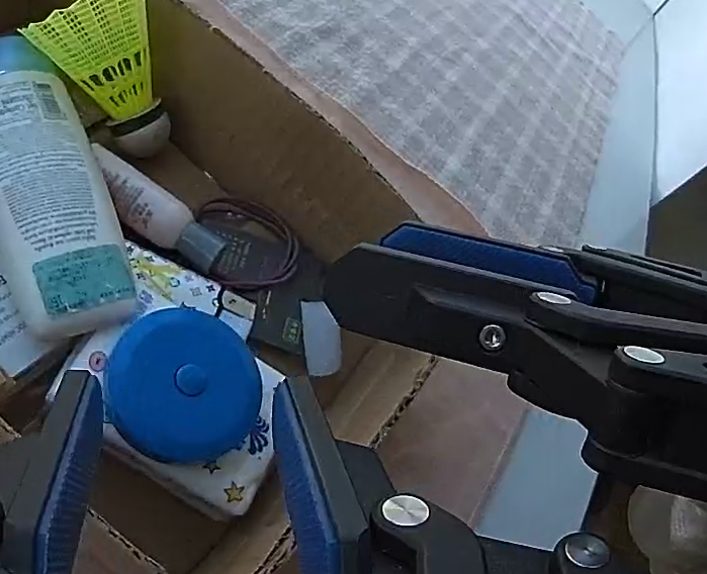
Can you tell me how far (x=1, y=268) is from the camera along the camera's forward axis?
182 millimetres

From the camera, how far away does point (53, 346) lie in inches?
7.21

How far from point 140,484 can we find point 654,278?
0.18 m

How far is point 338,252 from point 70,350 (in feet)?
0.43

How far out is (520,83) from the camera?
1.787 ft

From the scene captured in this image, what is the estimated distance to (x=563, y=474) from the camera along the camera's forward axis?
33.0cm

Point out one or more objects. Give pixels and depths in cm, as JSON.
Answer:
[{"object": "blue round tape measure", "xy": [182, 386], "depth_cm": 18.0}, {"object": "patterned tissue pack", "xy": [236, 472], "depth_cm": 19.3}, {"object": "cardboard box", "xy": [291, 133], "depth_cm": 25.9}]

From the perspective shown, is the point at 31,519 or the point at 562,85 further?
the point at 562,85

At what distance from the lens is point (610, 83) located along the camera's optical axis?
2.319 ft

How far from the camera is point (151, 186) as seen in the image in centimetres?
23.7

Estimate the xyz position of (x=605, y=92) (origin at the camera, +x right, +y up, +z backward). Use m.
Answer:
(0.310, 0.215, -0.674)

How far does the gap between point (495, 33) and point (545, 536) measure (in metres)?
0.47

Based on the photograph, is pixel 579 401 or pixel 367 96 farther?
pixel 367 96

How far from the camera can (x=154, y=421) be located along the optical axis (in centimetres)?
17.1

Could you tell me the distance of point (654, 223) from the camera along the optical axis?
1.988 ft

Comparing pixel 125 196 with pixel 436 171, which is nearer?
pixel 125 196

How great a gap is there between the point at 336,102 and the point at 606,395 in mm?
309

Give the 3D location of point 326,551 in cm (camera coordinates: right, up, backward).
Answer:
(-0.2, -3.5, -7.8)
